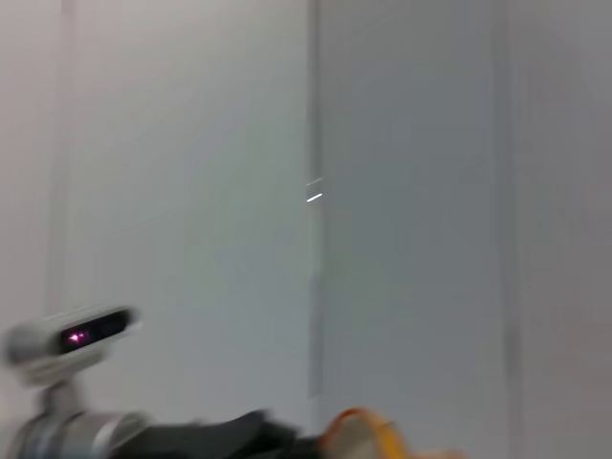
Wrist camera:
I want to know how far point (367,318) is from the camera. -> 94.4cm
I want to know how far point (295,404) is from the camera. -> 102.3cm
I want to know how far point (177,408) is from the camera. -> 92.2cm
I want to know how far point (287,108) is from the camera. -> 104.0cm
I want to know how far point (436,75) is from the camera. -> 76.1cm
